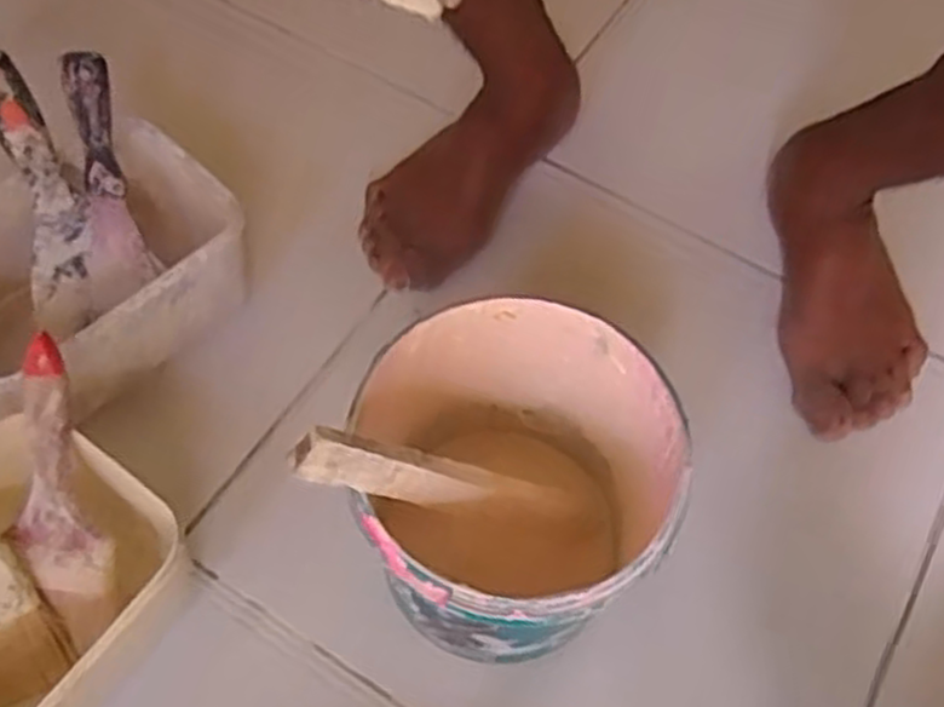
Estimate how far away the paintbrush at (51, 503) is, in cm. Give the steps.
Opposite edges: (27, 350), (102, 630)
Real span parallel to the image plane ≈ 16.0 cm
Span in pixels = √((102 − 27)² + (630 − 350)²) = 290 px
Focal length ≈ 920 px
Distance from the camera = focal length × real span / span in pixels = 920 × 16.0 / 290 = 50.8 cm
